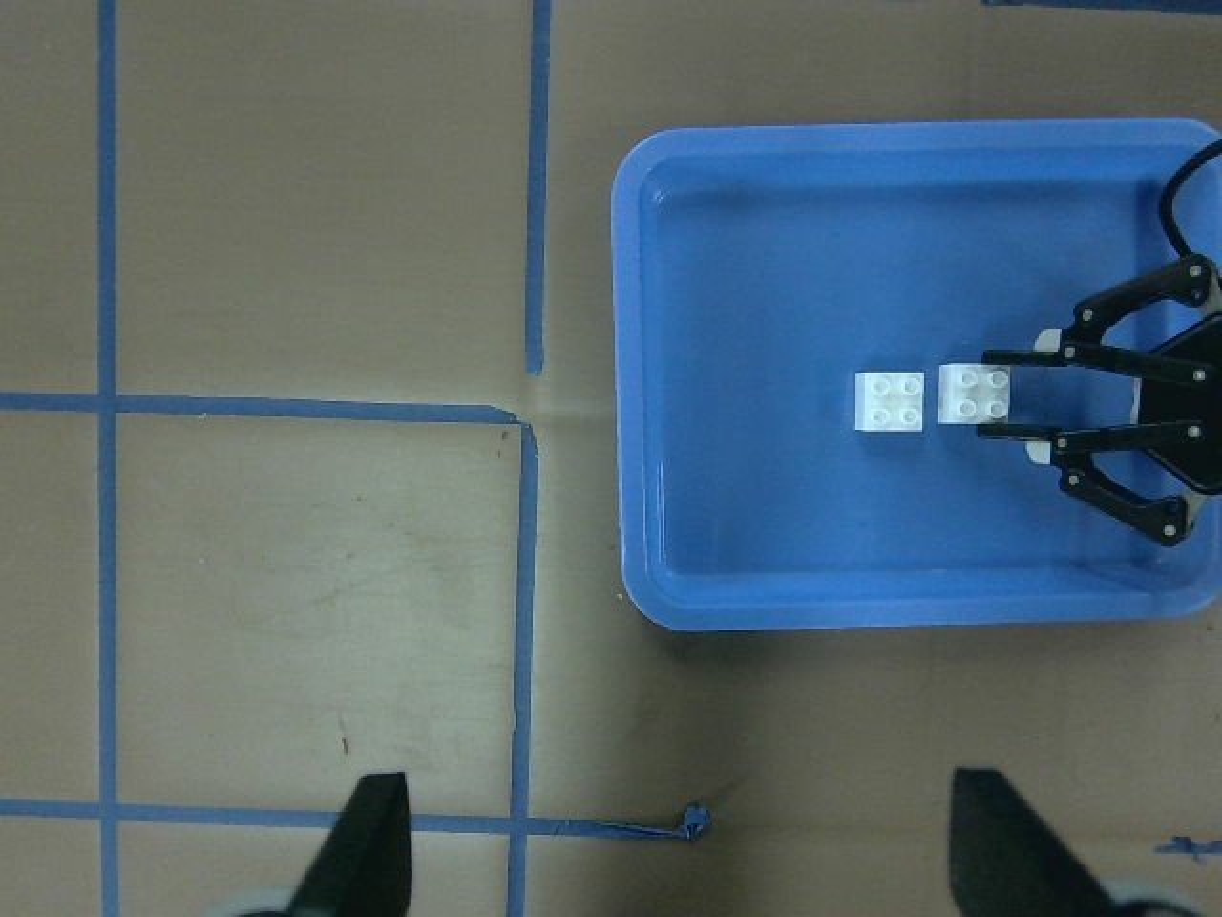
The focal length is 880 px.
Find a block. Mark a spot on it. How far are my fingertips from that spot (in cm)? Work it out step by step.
Where the fingertips would meet: pixel (684, 778), depth ≈ 16.0 cm
Block: pixel (888, 400), depth ≈ 48.0 cm
Forward = object depth − fingertip depth = 48.0 − 16.0 = 32.0 cm
Right of the fingertips ≈ 13.5 cm
Down from the fingertips ≈ -8.9 cm
Straight-line distance = √(forward² + right² + down²) = √(32.0² + 13.5² + (-8.9)²) = 35.9 cm
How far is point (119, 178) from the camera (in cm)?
49.2
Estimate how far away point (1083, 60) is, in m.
0.486
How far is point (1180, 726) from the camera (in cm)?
51.1
